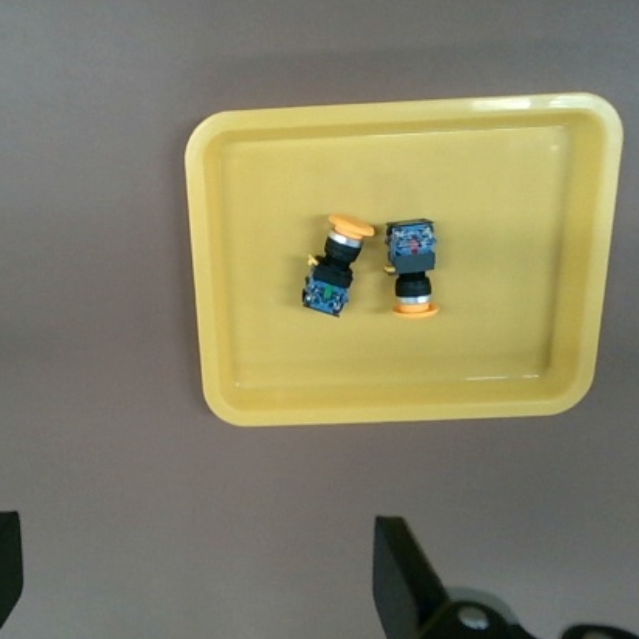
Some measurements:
Let's figure out how wide the yellow tray is. I need it in cm. Just the number. 33.5
